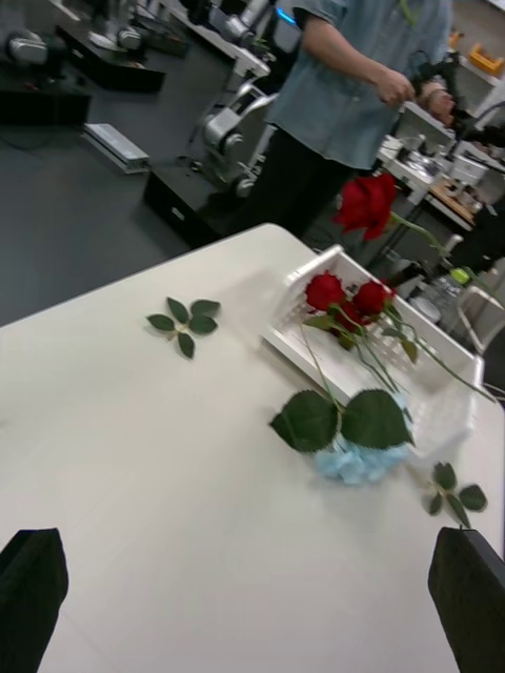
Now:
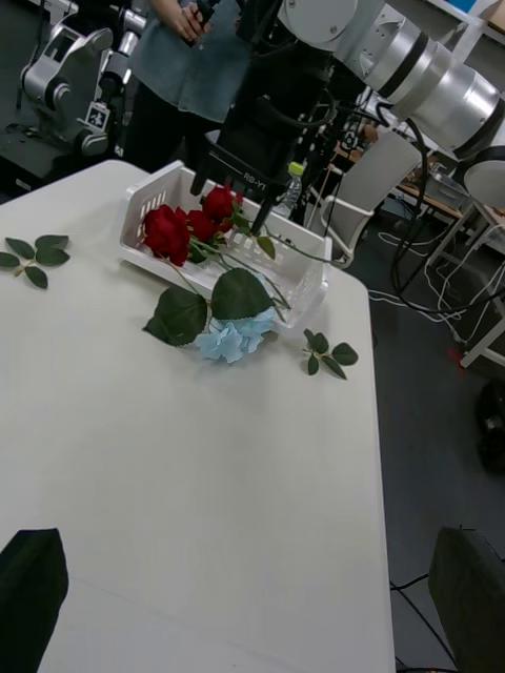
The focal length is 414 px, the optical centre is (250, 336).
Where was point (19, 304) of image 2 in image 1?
[166, 372]
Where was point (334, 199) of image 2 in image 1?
[477, 290]
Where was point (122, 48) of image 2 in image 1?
hidden
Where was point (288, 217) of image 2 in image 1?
[437, 321]
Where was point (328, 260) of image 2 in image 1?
[478, 388]
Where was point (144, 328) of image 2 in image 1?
[270, 423]
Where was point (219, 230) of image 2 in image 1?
[362, 322]
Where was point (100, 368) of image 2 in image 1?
[224, 460]
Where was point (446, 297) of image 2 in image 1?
out of view
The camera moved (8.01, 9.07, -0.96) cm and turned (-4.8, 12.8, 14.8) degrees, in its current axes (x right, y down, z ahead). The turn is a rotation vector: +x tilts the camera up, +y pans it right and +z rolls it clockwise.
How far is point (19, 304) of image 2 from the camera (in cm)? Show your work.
Match in image 1: (166, 372)
Lens distortion: small
Without the rotation = (166, 372) rotated by (4.8, -12.8, -14.8) degrees = (74, 373)
Disparity in y = 373 - 304 = 69 px
Pixels from centre = 373 - 336 = 37 px
Depth = (focal length × move down - pixels from centre × move ahead) / disparity = (414 × 9.07 - 37 × (-0.96)) / 69 = (3754.98 - (-35.52)) / 69 = 3790.5 / 69 = 54.9 cm
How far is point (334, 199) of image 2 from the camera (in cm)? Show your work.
Match in image 1: (477, 290)
Lens distortion: small
Without the rotation = (477, 290) rotated by (4.8, -12.8, -14.8) degrees = (350, 219)
Disparity in y = 219 - 199 = 20 px
Pixels from centre = 219 - 336 = -117 px
Depth = (focal length × move down - pixels from centre × move ahead) / disparity = (414 × 9.07 - (-117) × (-0.96)) / 20 = (3754.98 - 112.32) / 20 = 3642.66 / 20 = 182.1 cm
